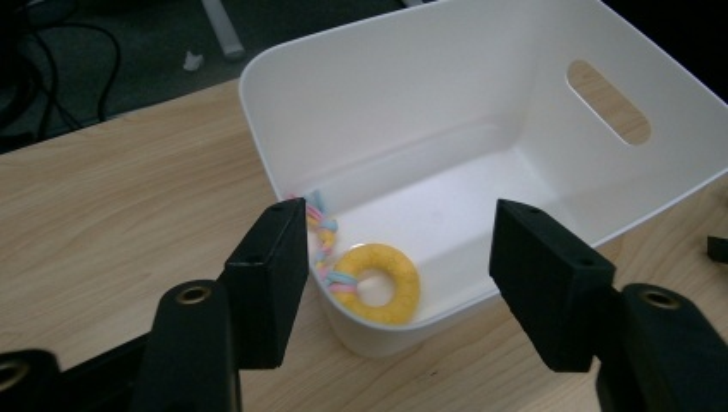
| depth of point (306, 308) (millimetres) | 295 |
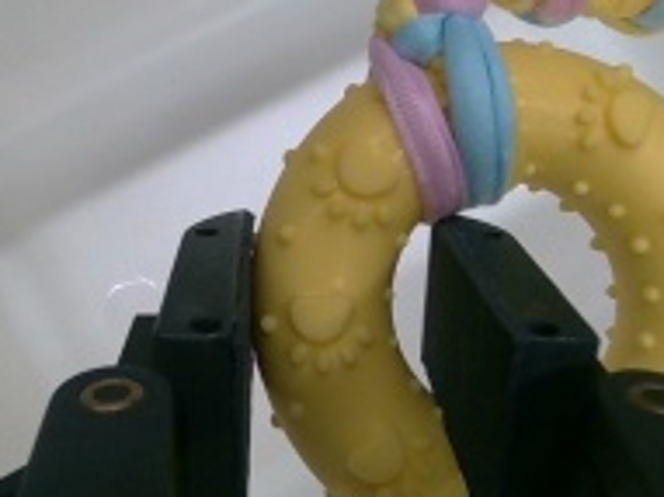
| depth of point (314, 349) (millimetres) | 83 |
